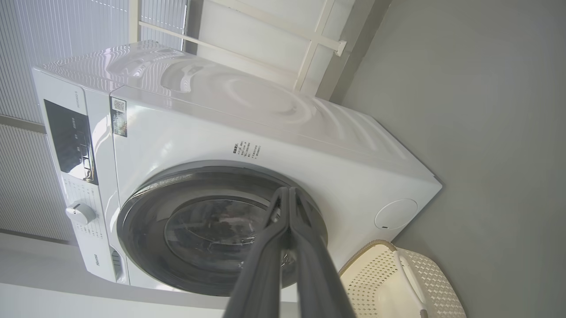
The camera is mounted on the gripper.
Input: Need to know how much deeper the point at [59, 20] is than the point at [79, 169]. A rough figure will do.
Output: 26 inches
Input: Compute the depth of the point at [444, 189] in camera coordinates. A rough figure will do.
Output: 19 inches
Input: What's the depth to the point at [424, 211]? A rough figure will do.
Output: 21 inches
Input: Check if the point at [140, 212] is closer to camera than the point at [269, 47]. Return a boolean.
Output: true
